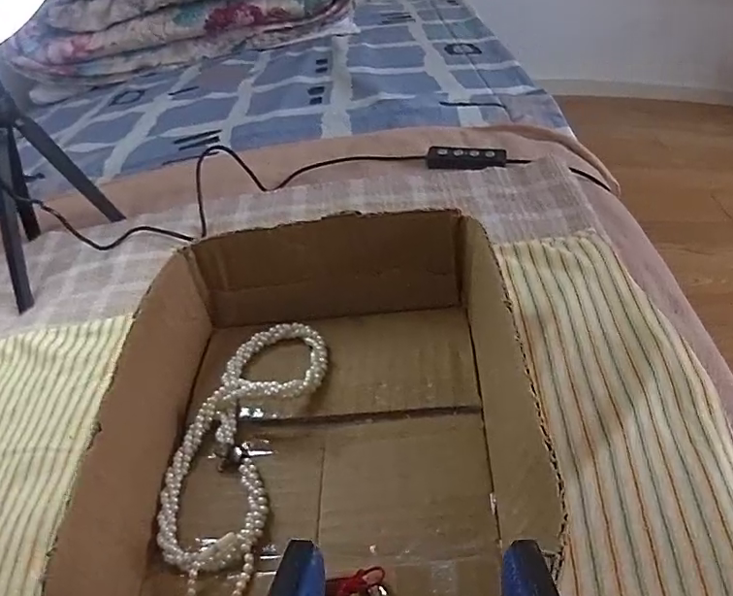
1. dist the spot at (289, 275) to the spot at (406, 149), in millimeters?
Approximately 248 millimeters.
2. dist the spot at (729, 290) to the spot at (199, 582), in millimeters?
Approximately 905 millimeters.
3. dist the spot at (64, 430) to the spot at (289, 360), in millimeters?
Approximately 138 millimeters.
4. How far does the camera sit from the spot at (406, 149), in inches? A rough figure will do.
Approximately 21 inches.
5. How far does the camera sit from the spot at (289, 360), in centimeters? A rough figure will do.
Approximately 31 centimeters.
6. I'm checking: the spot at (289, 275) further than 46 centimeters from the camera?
Nope.
